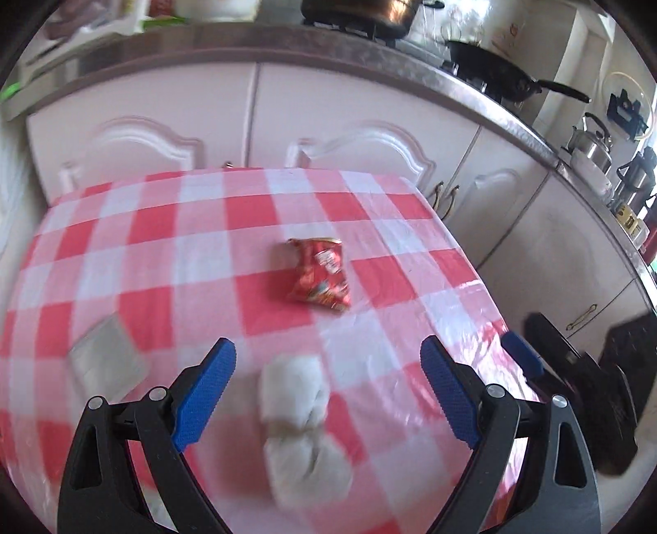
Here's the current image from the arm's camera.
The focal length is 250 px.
### Say the depth of the table near <136, 229>. Roughly is fine.
About 0.21 m.

### Say the depth of the surface at <268, 73>. Roughly is fine.
About 0.24 m.

### Say the depth of the cabinets near <352, 123>. Roughly is fine.
About 0.33 m.

### Say the depth of the surface at <148, 107>. Roughly is fine.
About 0.21 m.

